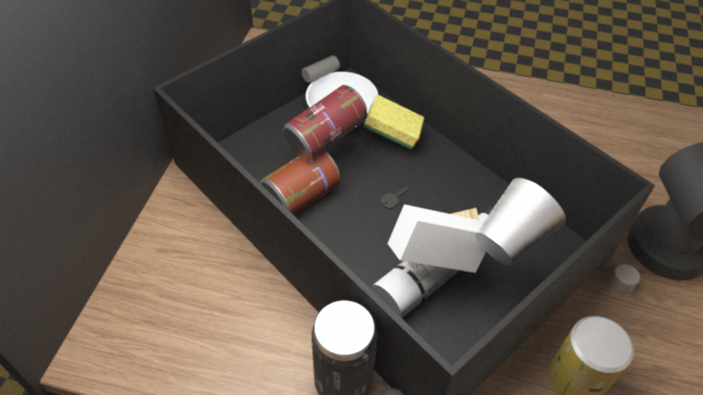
Relative to the camera, the point at (297,158) sits at a depth of 0.99m.
The can at (591,357) is at a depth of 0.75m.
The point at (420,79) sits 1.09m from the camera.
In the real scene, the can at (591,357) and the block at (437,239) are separated by 0.23m, point to point.
The cylinder at (320,68) and the key at (392,199) sit about 0.28m from each other.
Measured from the camera, the point at (603,335) is 0.77m away.
